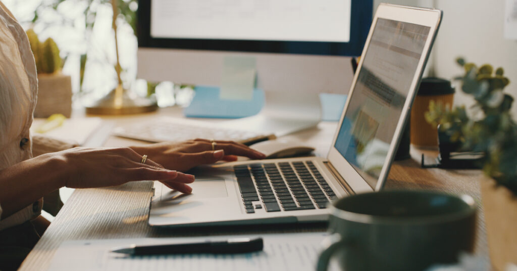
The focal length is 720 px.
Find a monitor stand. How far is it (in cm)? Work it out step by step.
Position in the image: (281, 113)
Opposite edges: (221, 126), (320, 105)
Span in the image = sqrt((320 - 221)^2 + (126 - 105)^2) = 101 px
True span: about 17.3 cm
Distance from the camera = focal length * true span / span in the image = 720 * 17.3 / 101 = 123.3 cm
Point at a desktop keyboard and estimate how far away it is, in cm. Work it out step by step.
Position in the image: (186, 131)
Opposite edges: (114, 129), (272, 136)
Span in the image = sqrt((272 - 114)^2 + (136 - 129)^2) = 158 px
True span: about 24.2 cm
Distance from the camera = focal length * true span / span in the image = 720 * 24.2 / 158 = 110.3 cm
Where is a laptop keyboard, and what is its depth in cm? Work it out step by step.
Position in the image: (282, 186)
Opposite edges: (238, 183), (335, 193)
Span in the image = sqrt((335 - 238)^2 + (193 - 183)^2) = 98 px
True span: about 11.0 cm
Distance from the camera = focal length * true span / span in the image = 720 * 11.0 / 98 = 80.8 cm
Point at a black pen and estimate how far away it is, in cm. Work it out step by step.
Position in the image: (197, 247)
Opposite edges: (111, 251), (263, 245)
Span in the image = sqrt((263 - 111)^2 + (251 - 245)^2) = 152 px
True span: about 14.3 cm
Distance from the camera = focal length * true span / span in the image = 720 * 14.3 / 152 = 67.7 cm
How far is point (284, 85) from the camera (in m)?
1.148
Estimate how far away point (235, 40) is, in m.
1.155
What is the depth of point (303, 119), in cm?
122.3
